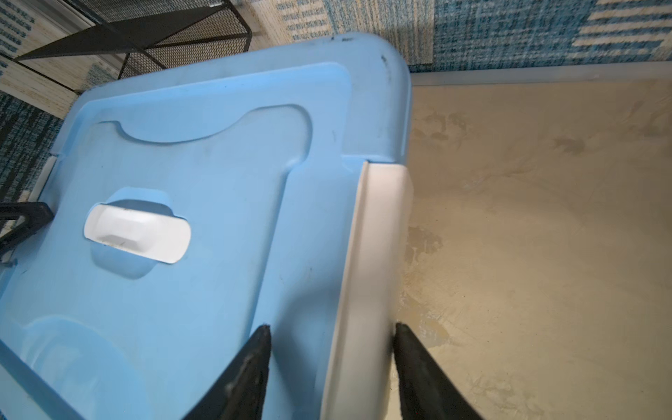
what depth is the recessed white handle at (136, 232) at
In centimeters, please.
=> 15.1 cm
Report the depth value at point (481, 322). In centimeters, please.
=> 21.6 cm
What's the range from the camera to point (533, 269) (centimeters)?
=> 21.3 cm
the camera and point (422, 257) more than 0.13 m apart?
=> Yes
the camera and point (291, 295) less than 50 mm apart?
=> No
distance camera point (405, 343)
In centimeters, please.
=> 8.3 cm
